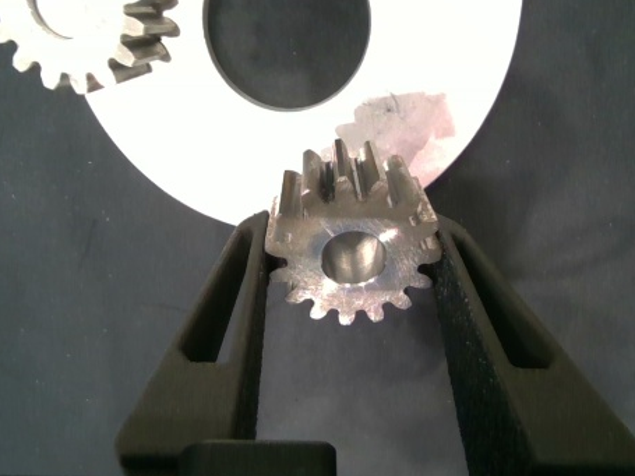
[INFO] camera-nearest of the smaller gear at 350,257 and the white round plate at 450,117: the smaller gear
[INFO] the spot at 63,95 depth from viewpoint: 150 mm
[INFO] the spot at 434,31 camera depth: 137 mm
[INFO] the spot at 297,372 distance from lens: 205 mm
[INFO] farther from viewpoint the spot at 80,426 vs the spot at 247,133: the spot at 80,426
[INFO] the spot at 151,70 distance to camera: 141 mm
